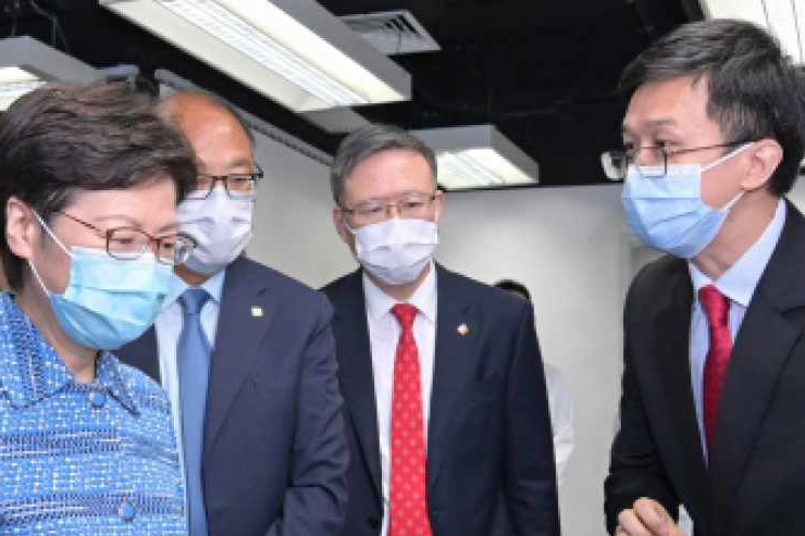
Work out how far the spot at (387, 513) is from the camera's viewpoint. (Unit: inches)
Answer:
About 79.3 inches.
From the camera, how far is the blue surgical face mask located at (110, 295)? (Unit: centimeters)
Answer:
About 134.2 centimeters.
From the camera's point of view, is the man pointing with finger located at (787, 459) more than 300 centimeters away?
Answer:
No.
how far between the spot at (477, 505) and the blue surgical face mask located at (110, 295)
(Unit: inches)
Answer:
About 31.3 inches.
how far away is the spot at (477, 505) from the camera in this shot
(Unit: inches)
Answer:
About 79.6 inches.
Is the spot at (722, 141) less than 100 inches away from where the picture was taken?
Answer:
Yes.
